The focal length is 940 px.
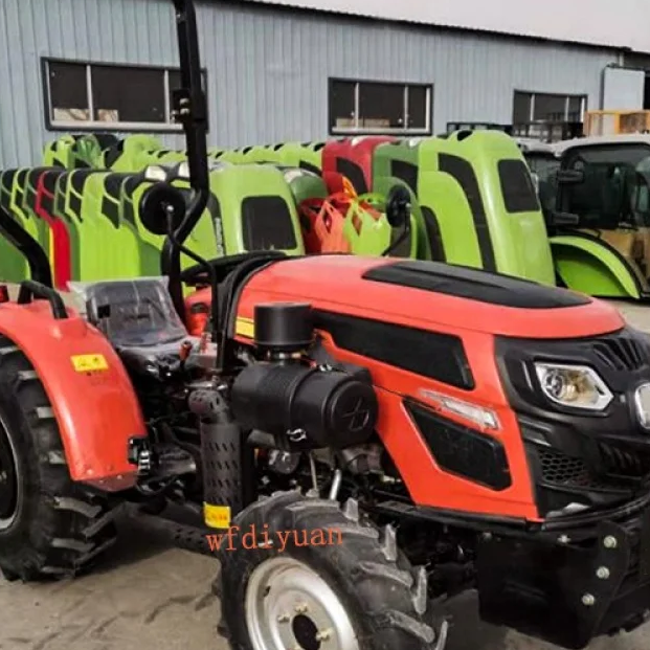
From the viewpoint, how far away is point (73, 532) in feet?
9.53

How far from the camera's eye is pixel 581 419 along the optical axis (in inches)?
80.5

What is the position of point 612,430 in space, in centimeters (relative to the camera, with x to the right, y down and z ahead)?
(64, 24, 206)

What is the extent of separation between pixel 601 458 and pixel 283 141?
13980 mm

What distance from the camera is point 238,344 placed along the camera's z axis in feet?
8.54

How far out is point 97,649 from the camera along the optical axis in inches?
106

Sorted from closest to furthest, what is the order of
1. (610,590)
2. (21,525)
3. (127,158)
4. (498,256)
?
(610,590), (21,525), (498,256), (127,158)

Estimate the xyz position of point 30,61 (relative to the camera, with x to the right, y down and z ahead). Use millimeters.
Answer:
(-4017, -3600, 12987)

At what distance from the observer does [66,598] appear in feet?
9.84

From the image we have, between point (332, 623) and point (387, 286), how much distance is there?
0.84 meters

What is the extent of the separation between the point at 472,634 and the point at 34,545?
4.53ft

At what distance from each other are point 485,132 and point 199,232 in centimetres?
295

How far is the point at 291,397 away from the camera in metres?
2.15

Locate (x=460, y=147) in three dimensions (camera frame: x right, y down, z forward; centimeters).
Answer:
(126, -165, 873)

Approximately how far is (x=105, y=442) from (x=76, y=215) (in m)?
7.31

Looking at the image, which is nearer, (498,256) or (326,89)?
(498,256)

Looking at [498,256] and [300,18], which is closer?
[498,256]

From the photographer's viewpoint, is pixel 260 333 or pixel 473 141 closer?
pixel 260 333

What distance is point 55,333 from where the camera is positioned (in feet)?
9.55

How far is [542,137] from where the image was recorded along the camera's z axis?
15.3m

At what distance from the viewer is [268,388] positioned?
2.21 metres

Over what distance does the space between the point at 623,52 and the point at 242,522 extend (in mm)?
21315

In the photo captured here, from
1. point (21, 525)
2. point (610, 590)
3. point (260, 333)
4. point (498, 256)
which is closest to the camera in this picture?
point (610, 590)
